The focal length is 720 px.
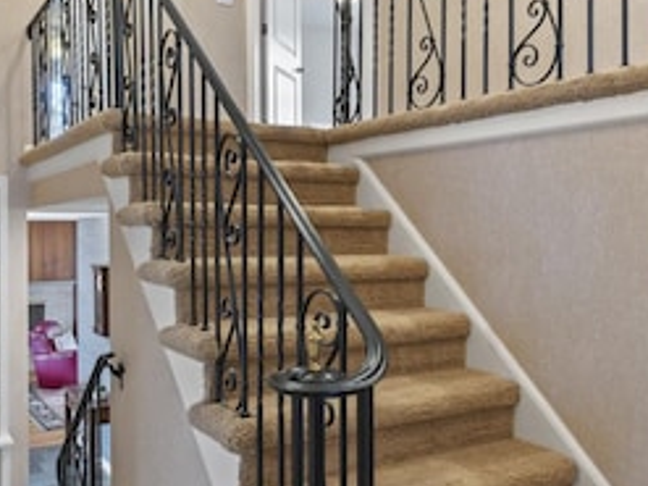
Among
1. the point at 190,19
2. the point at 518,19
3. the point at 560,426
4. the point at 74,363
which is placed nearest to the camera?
the point at 560,426

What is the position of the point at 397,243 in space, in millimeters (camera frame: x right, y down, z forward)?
(313, -10, 3131)

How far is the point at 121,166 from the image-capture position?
2.72 meters

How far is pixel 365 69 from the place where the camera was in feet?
16.9

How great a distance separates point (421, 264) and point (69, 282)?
25.4 feet

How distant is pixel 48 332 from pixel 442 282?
7302 mm

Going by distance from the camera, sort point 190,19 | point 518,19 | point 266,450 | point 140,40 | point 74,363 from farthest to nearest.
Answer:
point 74,363 > point 190,19 > point 518,19 > point 140,40 > point 266,450

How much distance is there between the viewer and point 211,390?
7.13ft

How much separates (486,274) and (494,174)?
37cm

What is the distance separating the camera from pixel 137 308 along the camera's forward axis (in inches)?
110

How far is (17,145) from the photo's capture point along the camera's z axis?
4451 mm

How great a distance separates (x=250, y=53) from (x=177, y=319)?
3.22m

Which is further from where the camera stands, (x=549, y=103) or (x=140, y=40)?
(x=140, y=40)

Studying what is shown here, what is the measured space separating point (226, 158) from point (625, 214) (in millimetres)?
1349

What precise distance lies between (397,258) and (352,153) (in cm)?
68

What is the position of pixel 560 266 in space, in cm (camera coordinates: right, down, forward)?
(77, 7, 241)

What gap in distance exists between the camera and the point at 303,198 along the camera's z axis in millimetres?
3264

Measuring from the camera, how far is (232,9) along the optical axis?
16.6 ft

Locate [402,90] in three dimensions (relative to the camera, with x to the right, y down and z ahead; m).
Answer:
(0.51, -1.02, 4.71)

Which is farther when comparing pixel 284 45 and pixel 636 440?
pixel 284 45

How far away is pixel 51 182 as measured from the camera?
4052mm

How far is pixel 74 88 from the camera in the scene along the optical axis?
4031 millimetres
